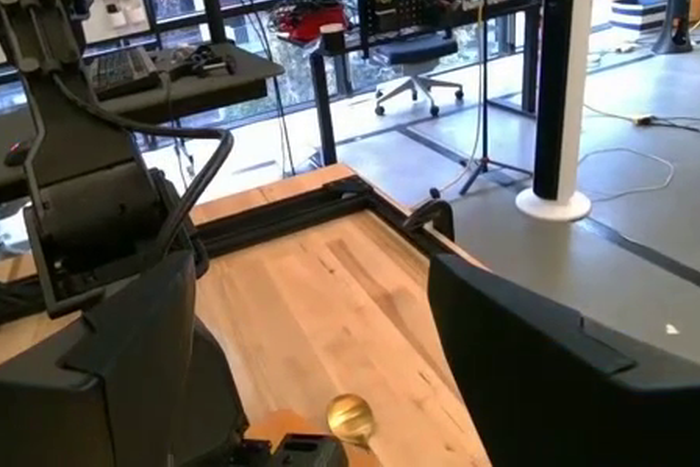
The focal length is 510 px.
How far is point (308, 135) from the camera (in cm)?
331.2
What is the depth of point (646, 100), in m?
3.152
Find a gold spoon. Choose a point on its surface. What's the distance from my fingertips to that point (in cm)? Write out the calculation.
Where the fingertips would meet: at (326, 272), depth ≈ 10.9 cm
Gold spoon: at (349, 411), depth ≈ 42.4 cm
Ahead = object depth − fingertip depth = 42.4 − 10.9 = 31.5 cm
Right of the fingertips ≈ 5.0 cm
Down from the fingertips ≈ 17.1 cm
Straight-line distance = √(ahead² + right² + down²) = √(31.5² + 5.0² + 17.1²) = 36.2 cm
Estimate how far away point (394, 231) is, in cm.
69.4
